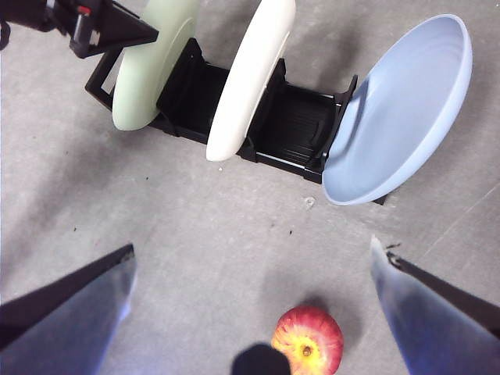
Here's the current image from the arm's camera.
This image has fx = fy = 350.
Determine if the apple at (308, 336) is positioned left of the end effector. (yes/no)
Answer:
No
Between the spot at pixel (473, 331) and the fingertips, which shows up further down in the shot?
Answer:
The spot at pixel (473, 331)
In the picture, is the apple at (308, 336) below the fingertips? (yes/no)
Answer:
Yes
